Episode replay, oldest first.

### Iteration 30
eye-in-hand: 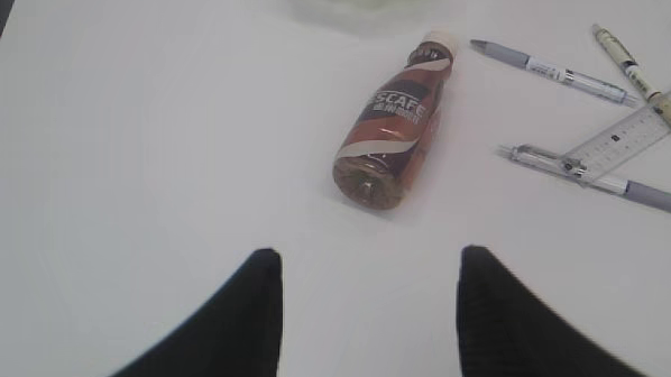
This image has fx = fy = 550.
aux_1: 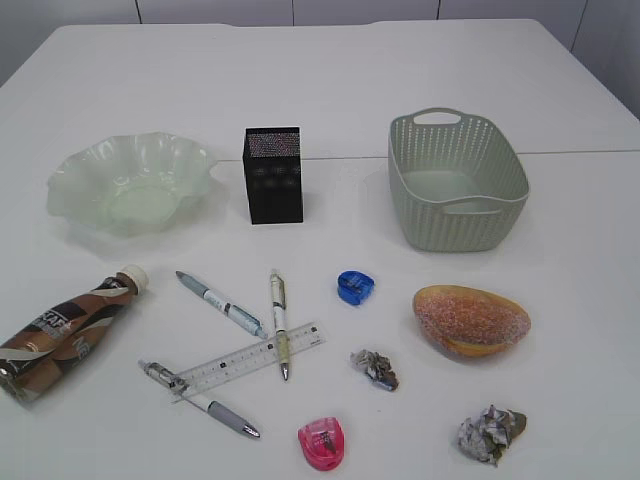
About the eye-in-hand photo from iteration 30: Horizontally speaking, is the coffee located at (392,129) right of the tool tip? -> Yes

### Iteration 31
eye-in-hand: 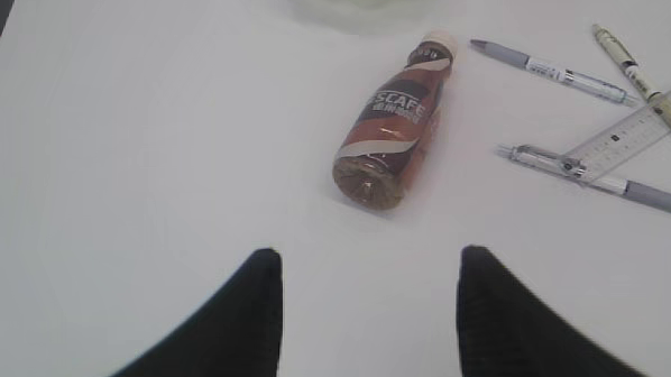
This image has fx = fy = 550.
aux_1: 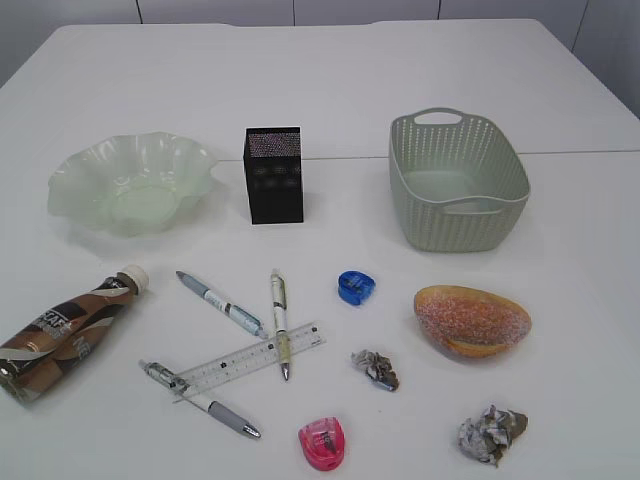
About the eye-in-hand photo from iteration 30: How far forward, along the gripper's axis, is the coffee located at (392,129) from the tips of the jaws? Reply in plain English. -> Estimated 25.9 centimetres.

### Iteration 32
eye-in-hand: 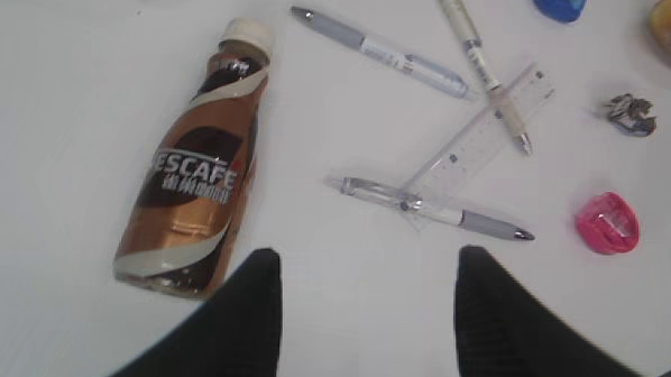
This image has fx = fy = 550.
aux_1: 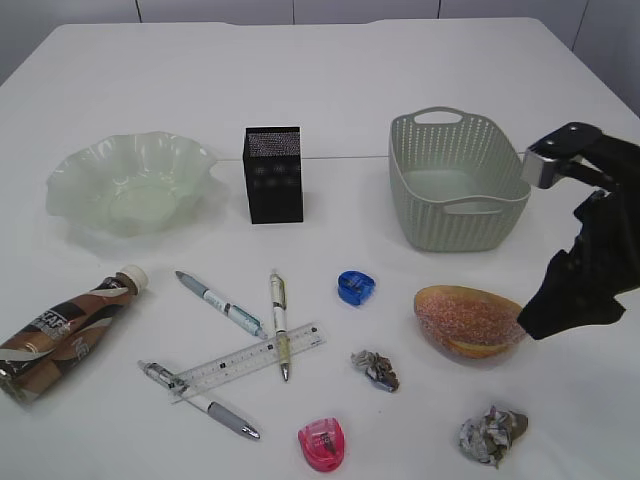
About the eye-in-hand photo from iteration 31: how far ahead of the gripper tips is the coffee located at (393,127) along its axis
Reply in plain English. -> Approx. 26.1 centimetres.
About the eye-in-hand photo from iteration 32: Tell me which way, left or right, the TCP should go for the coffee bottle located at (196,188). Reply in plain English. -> The answer is left.
